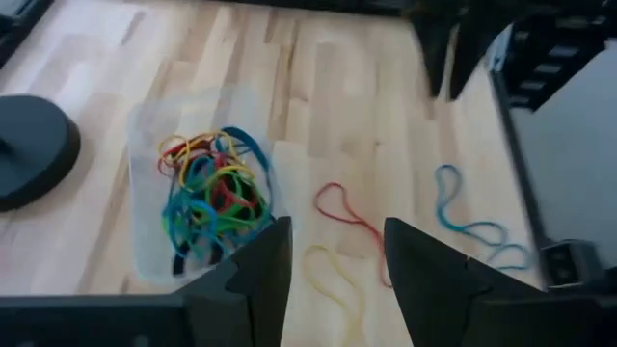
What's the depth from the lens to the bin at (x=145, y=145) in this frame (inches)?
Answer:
15.7 in
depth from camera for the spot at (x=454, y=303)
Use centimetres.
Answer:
6.4 cm
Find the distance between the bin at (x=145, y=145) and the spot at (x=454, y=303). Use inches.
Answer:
16.5 in
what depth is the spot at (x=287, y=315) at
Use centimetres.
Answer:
31.3 cm
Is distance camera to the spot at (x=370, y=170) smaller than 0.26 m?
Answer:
nope
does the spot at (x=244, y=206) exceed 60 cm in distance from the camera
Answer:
nope
